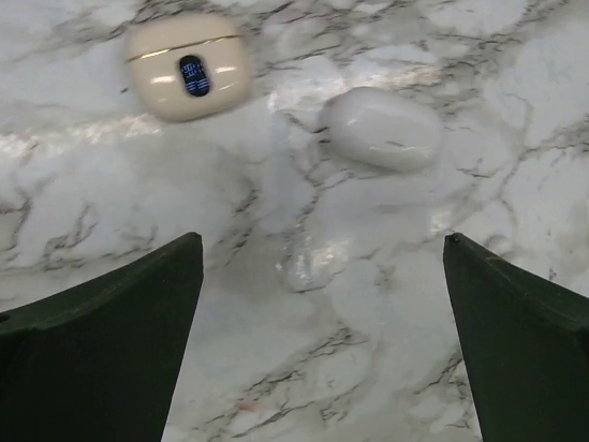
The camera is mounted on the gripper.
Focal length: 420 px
Q: What does the cream round case measure across? (in mm) Number only.
A: 51
